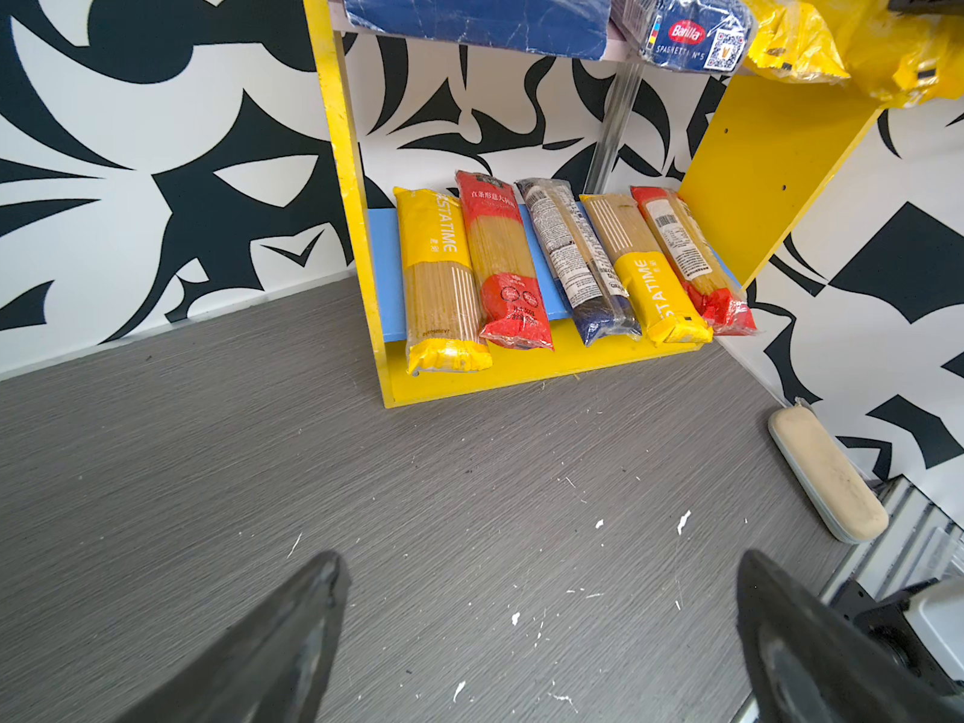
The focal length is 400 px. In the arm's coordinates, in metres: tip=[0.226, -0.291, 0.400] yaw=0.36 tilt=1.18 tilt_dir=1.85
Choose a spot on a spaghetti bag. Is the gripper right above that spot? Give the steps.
Spaghetti bag: at (443, 307)
Going straight down, the gripper lands at: (461, 682)
Error right in the image ≈ -0.056 m
Error up in the image ≈ 0.275 m
Image right, in the arm's axes = (cos(yaw), sin(yaw)) = (cos(0.36), sin(0.36)) = (0.936, 0.352)
Image up, in the arm's axes = (-sin(yaw), cos(yaw)) = (-0.352, 0.936)
Move = error right · image right + error up · image up = -0.056 · (0.936, 0.352) + 0.275 · (-0.352, 0.936) = (-0.149, 0.238) m
Goal = tip + move = (0.226, -0.291) + (-0.149, 0.238) = (0.077, -0.053) m
Length of the move = √((-0.149)² + 0.238²) = 0.281 m
Lined up (within 0.02 m)? 0.281 ≥ 0.02, so no
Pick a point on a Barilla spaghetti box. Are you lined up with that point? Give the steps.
Barilla spaghetti box: at (696, 36)
Going straight down, the gripper lands at: (461, 682)
Error right in the image ≈ 0.094 m
Error up in the image ≈ 0.270 m
Image right, in the arm's axes = (cos(yaw), sin(yaw)) = (cos(0.36), sin(0.36)) = (0.936, 0.352)
Image up, in the arm's axes = (-sin(yaw), cos(yaw)) = (-0.352, 0.936)
Move = error right · image right + error up · image up = 0.094 · (0.936, 0.352) + 0.270 · (-0.352, 0.936) = (-0.007, 0.286) m
Goal = tip + move = (0.226, -0.291) + (-0.007, 0.286) = (0.219, -0.005) m
Length of the move = √((-0.007)² + 0.286²) = 0.286 m
Lined up (within 0.02 m)? 0.286 ≥ 0.02, so no
